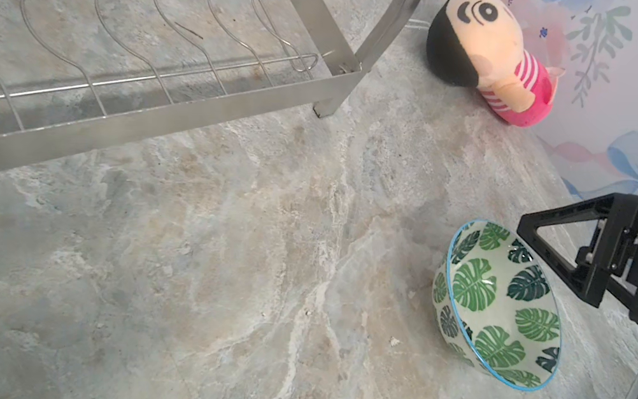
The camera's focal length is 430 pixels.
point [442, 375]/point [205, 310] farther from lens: point [442, 375]
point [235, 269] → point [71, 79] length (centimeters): 15.7
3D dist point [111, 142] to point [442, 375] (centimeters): 28.2
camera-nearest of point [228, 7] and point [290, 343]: point [290, 343]
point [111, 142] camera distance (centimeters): 23.7
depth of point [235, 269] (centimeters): 29.0
